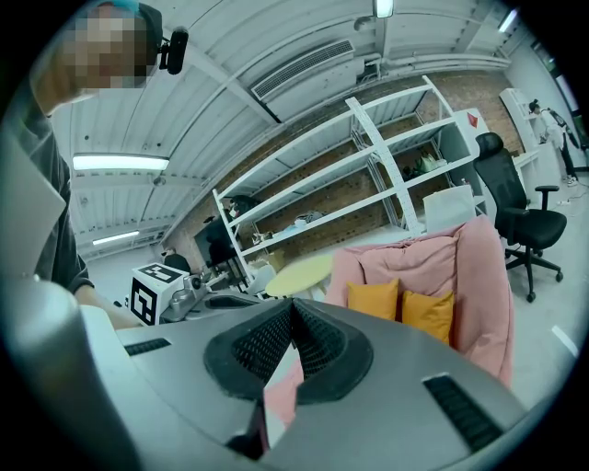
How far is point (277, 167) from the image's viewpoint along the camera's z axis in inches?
69.14

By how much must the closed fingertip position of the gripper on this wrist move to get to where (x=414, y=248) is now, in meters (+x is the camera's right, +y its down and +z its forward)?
(0.441, 0.009, 0.304)

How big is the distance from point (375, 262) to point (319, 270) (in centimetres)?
47.4

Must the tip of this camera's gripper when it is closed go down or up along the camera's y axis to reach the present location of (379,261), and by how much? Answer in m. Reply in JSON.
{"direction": "down", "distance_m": 0.067}

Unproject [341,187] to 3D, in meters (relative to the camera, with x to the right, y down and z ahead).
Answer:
(0.656, -0.621, 1.829)

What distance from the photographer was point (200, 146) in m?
1.863

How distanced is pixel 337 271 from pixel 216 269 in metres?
3.060

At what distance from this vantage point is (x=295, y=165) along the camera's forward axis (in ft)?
6.328

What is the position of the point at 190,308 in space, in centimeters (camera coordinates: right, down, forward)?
(-13.4, 9.9, 14.0)

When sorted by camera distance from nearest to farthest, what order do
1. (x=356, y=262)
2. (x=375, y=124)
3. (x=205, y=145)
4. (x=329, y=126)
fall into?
(x=356, y=262) < (x=329, y=126) < (x=375, y=124) < (x=205, y=145)

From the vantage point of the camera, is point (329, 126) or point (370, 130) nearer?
point (370, 130)

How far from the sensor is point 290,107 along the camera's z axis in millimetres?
1532

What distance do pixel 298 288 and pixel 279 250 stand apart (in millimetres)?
1144

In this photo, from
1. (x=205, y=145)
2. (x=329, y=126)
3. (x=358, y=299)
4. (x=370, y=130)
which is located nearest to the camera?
(x=358, y=299)

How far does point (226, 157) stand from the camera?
94.00 inches

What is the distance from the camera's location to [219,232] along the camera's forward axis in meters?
2.174

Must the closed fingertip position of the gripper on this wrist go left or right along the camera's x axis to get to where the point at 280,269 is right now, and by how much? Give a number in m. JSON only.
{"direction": "left", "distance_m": 0.179}

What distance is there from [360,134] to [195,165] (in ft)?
9.508

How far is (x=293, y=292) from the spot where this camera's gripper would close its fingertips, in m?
0.760

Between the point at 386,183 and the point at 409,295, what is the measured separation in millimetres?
1683

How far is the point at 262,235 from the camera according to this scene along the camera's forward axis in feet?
6.084

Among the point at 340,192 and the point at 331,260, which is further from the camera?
the point at 340,192

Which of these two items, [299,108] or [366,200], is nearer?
[366,200]

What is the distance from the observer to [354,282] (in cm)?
55.9

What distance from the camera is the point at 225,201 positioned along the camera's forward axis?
1927mm

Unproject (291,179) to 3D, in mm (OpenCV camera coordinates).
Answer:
(-52, -794, 2047)

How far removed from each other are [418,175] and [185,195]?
454.1 cm
